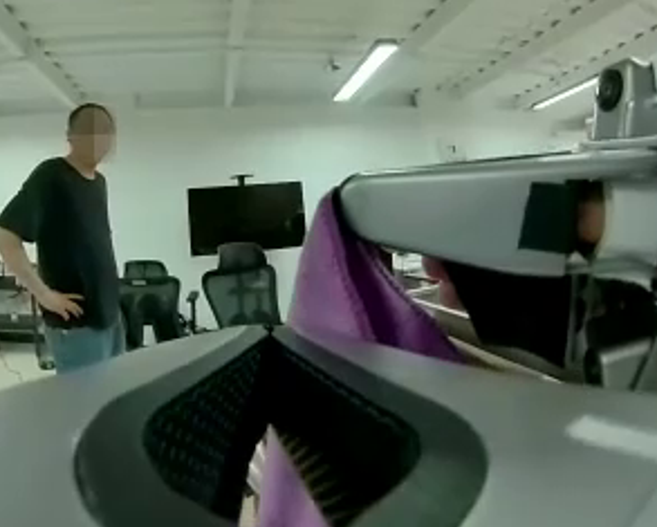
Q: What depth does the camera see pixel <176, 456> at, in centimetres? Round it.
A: Around 7 cm
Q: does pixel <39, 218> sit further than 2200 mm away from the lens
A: No
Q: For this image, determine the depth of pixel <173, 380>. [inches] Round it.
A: Around 3 in
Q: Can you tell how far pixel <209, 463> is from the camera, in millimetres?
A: Around 89 mm
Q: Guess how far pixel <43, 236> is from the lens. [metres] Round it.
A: Around 1.00 m
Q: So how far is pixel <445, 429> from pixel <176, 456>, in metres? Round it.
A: Around 0.06 m
